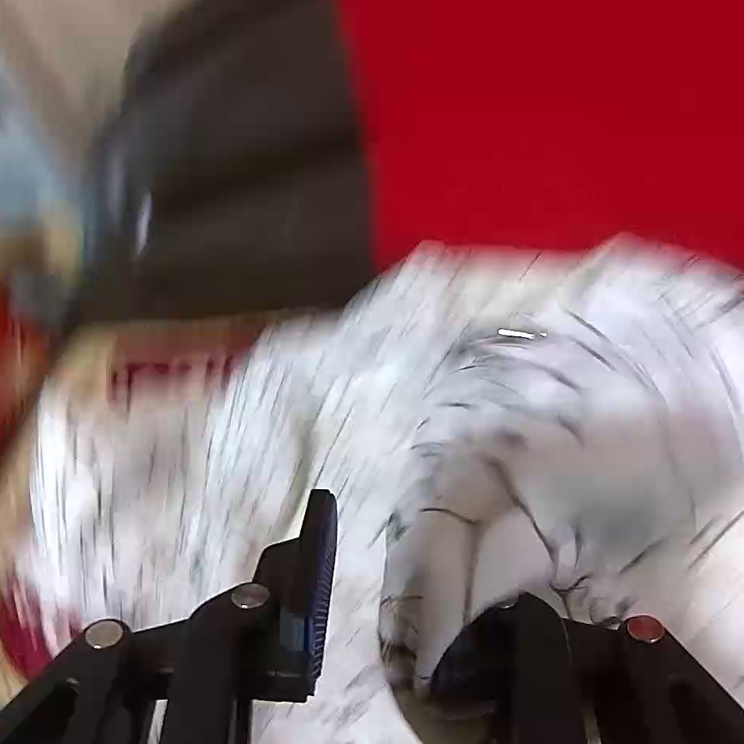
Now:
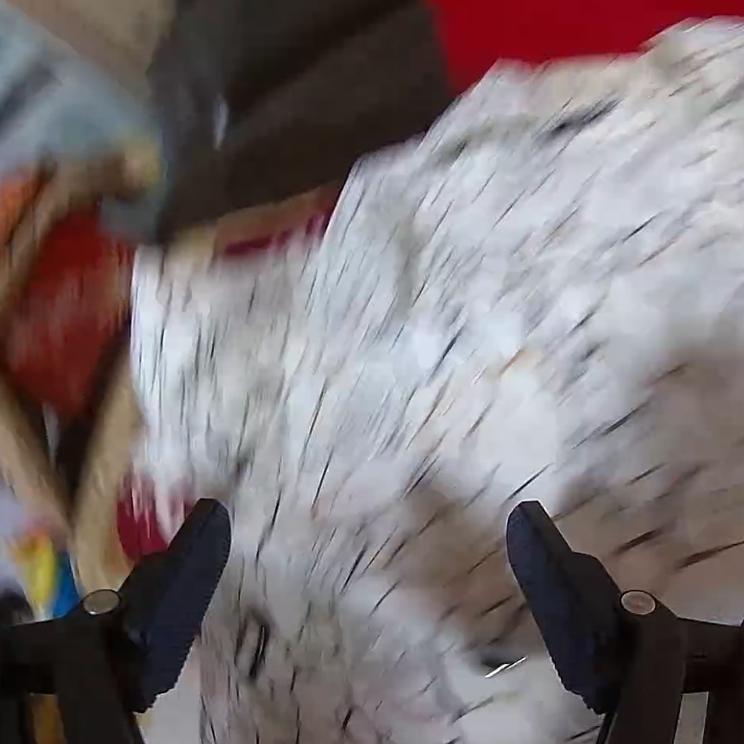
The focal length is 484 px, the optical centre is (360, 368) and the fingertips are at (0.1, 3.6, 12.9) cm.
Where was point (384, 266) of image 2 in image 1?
[281, 462]
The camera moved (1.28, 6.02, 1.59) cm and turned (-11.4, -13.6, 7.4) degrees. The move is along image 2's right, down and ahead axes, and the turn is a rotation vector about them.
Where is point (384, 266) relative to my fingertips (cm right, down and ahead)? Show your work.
Match in image 1: (281, 462)
Lens distortion: small
Without the rotation = (281, 462) rotated by (11.4, 13.6, -7.4) degrees = (403, 366)
Shift in y = 366 - 266 = 100 px
Pixels from centre = 366 - 368 = -2 px
Depth = (focal length * move down - pixels from centre * move ahead) / shift = (484 * 6.02 - (-2) * 1.59) / 100 = (2913.68 - (-3.18)) / 100 = 2916.86 / 100 = 29.2 cm
Right of the camera = (x - centre x) * depth / focal length = (384 - 360) * 29.2 / 484 = 1.4 cm
Down from the camera = (y - centre y) * depth / focal length = (266 - 368) * 29.2 / 484 = -6.2 cm
Offset = (right, down, depth) - fingertips = (1.4, -6.2, 29.2) - (0.1, 3.6, 12.9) = (1.3, -9.8, 16.3) cm
Is that point where the fingertips would close? no
